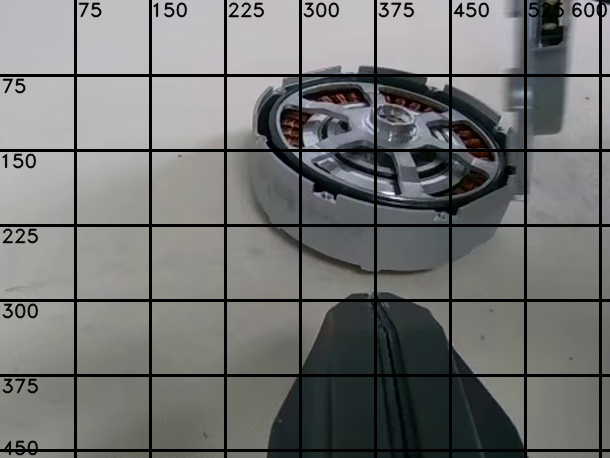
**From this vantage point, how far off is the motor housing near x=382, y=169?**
Roughly 16.6 cm

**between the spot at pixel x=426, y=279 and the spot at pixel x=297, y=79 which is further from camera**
The spot at pixel x=297, y=79

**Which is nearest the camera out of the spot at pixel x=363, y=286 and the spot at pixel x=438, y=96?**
The spot at pixel x=363, y=286

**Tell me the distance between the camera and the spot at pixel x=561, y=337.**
Roughly 14.8 cm

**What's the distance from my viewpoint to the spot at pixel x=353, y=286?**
Roughly 15.8 cm

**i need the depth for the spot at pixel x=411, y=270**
Roughly 16.5 cm

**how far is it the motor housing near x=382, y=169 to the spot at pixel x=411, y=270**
Roughly 3.3 cm

